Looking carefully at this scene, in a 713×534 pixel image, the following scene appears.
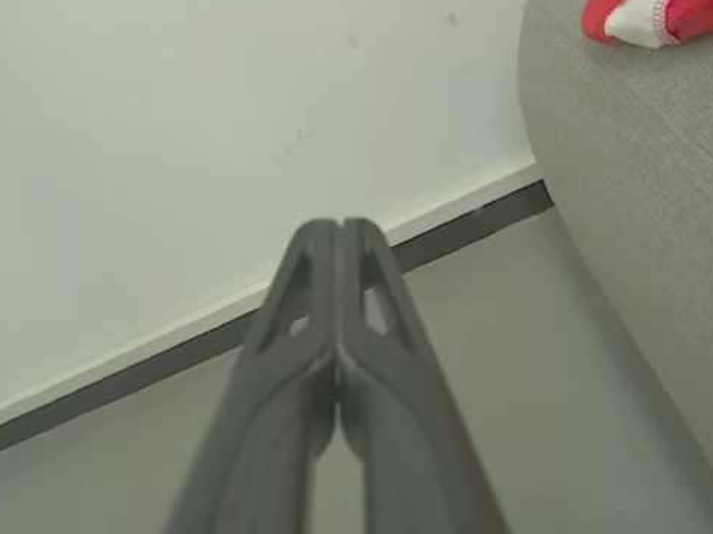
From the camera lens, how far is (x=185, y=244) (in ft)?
2.522

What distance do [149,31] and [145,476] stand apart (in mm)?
471

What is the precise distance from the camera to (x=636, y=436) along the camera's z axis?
581 millimetres

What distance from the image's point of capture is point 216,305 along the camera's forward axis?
0.824 m

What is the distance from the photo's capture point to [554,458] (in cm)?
60.2

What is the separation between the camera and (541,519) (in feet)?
1.876

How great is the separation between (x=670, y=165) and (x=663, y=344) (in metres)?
0.100

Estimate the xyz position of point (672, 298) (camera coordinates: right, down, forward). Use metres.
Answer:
(0.147, 0.014, 0.338)

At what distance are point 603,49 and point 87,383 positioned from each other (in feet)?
2.329

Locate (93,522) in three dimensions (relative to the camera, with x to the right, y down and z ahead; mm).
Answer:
(-282, 272, 790)

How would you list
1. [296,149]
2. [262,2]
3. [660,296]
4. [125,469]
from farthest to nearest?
[125,469] > [296,149] > [262,2] > [660,296]

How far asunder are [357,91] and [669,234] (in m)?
0.406

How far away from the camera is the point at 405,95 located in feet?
2.239

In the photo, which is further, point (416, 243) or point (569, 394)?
point (416, 243)

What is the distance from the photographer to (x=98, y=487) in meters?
0.823

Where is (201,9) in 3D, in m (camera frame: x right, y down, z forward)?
(-0.135, -0.224, 0.614)

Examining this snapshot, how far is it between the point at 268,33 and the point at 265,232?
8.62 inches

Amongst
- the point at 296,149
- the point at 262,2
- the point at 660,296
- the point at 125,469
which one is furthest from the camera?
the point at 125,469

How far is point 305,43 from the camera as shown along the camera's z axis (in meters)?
0.643

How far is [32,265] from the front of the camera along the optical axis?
76.6cm

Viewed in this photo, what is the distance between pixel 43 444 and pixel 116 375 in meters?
0.139

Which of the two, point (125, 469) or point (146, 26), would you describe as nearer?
point (146, 26)
